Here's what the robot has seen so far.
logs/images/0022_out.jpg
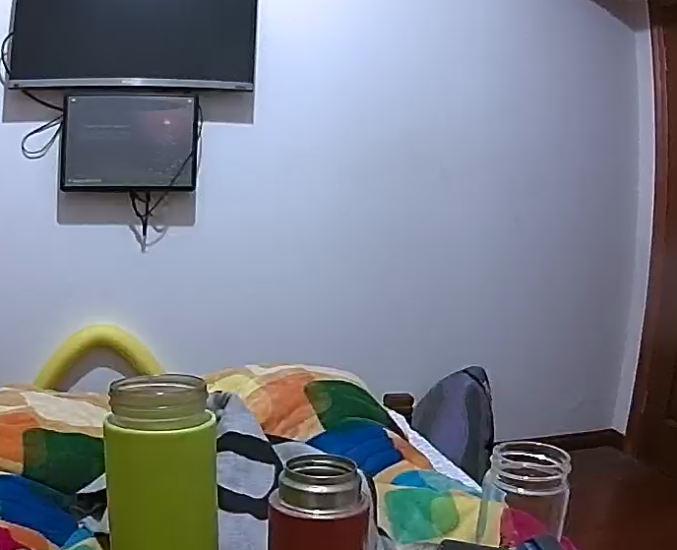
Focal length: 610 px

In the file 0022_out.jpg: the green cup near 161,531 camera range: 0.3 metres
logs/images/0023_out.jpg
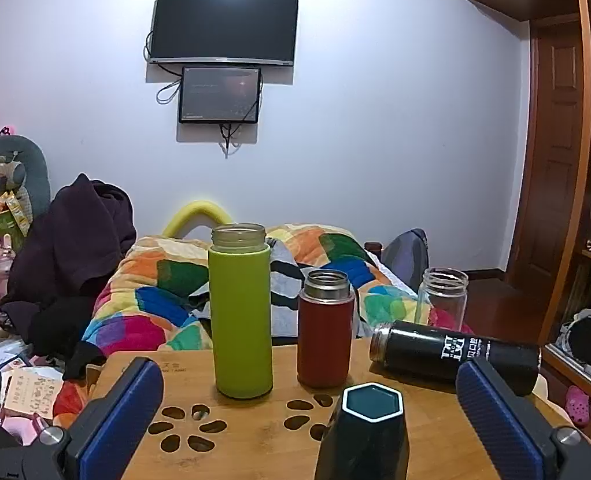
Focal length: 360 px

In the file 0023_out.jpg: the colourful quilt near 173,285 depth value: 0.9 metres
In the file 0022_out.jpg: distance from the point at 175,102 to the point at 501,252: 1.3 metres
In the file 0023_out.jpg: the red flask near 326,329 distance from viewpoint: 0.4 metres
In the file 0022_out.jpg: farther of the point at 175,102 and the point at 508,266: The point at 508,266
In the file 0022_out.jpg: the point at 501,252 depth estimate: 2.2 metres
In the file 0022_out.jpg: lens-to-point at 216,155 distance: 1.8 metres
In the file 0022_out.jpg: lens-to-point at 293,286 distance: 2.0 metres
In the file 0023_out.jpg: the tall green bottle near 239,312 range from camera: 0.3 metres
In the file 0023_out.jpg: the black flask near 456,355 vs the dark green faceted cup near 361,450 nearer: The dark green faceted cup
